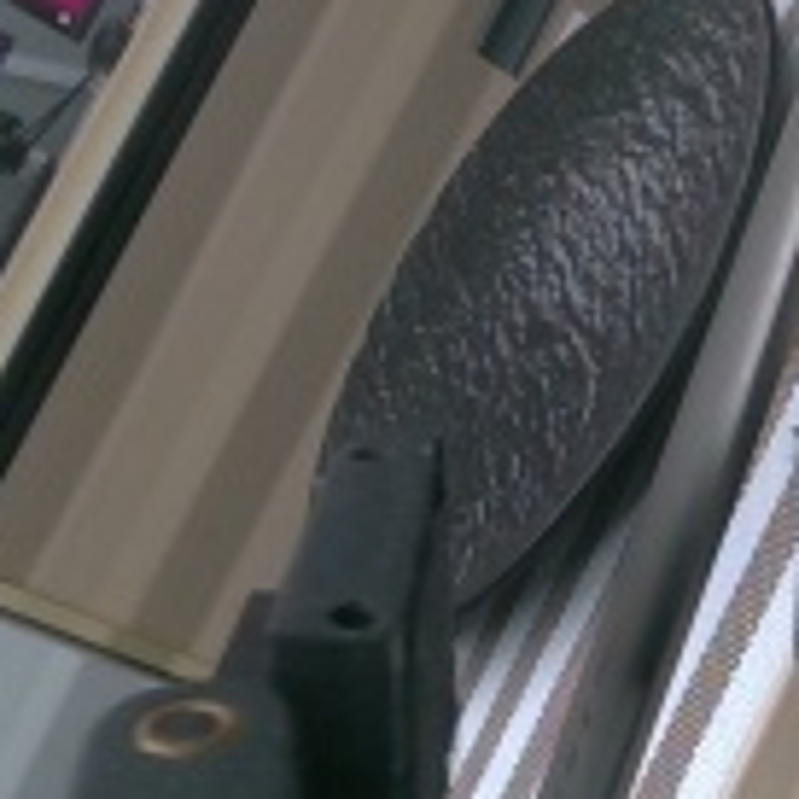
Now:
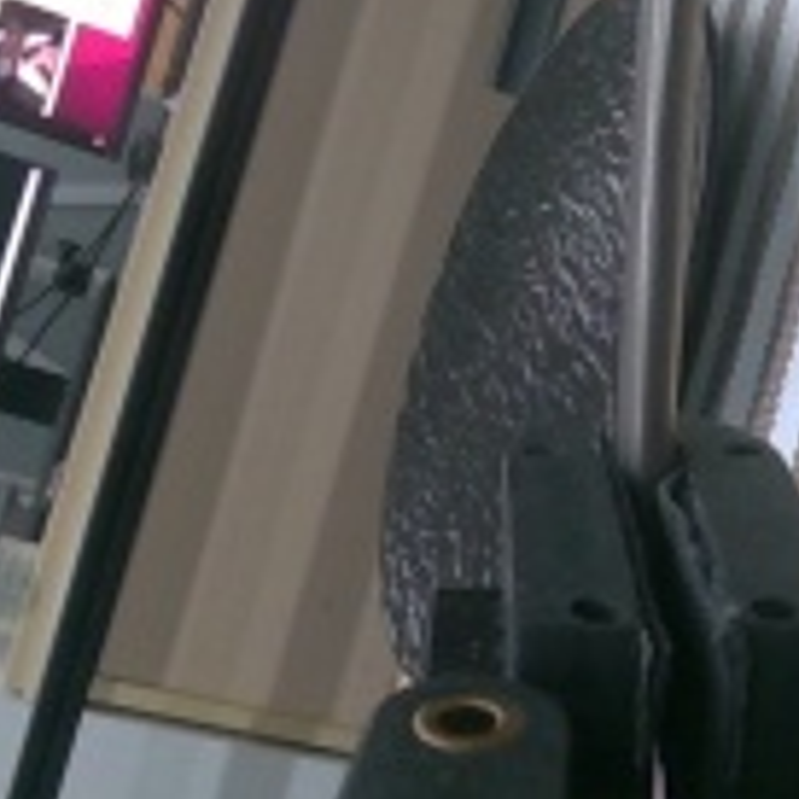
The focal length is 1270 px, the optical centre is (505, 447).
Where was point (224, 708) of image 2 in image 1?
[85, 619]
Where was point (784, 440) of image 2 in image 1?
[775, 465]
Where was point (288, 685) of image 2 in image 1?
[153, 609]
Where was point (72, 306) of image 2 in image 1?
[2, 182]
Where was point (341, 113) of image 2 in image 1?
[320, 45]
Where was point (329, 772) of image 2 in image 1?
hidden
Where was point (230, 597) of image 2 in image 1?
[111, 509]
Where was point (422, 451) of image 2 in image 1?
[372, 402]
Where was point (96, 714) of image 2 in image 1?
out of view
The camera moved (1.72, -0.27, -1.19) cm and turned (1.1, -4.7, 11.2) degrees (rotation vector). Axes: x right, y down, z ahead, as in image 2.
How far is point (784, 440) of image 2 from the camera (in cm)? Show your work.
Same point in image 1: (775, 465)
Lens distortion: small
With the camera's turn undone = (775, 465) rotated by (-1.1, 4.7, -11.2) degrees = (886, 426)
Shift in x = 886 - 784 = 102 px
Pixels from centre = 886 - 505 = 381 px
Depth = (focal length * move right - pixels from centre * move ahead) / shift = (1270 * 1.72 - 381 * (-1.19)) / 102 = (2184.4 - (-453.39)) / 102 = 2637.79 / 102 = 25.9 cm
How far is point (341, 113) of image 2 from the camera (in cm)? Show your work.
Same point in image 1: (320, 45)
Lens distortion: small
With the camera's turn undone = (320, 45) rotated by (-1.1, 4.7, -11.2) degrees = (355, 108)
Shift in x = 355 - 341 = 14 px
Pixels from centre = 355 - 505 = -150 px
Depth = (focal length * move right - pixels from centre * move ahead) / shift = (1270 * 1.72 - (-150) * (-1.19)) / 14 = (2184.4 - 178.5) / 14 = 2005.9 / 14 = 143.3 cm
